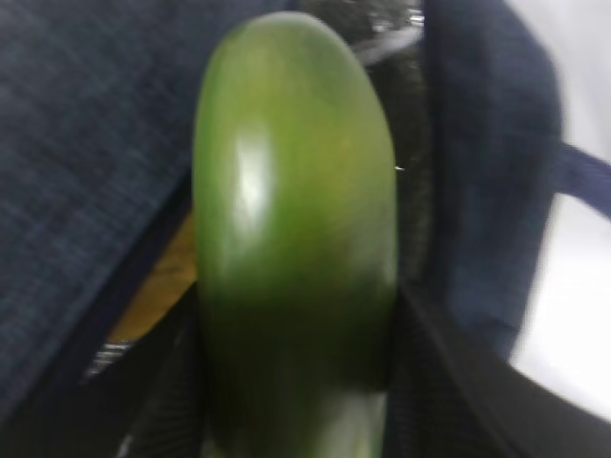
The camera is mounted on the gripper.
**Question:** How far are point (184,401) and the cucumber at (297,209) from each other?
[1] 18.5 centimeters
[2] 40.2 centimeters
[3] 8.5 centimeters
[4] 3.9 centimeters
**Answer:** 4

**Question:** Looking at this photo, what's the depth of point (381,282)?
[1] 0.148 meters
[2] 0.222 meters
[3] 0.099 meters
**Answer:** 3

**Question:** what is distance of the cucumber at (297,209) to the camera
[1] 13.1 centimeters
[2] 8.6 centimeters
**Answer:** 2

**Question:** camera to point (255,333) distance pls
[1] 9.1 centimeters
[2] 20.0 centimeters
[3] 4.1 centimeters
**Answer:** 1

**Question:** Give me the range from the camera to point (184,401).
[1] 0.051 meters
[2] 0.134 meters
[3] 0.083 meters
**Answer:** 3

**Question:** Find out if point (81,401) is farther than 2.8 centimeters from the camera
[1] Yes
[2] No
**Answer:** 1

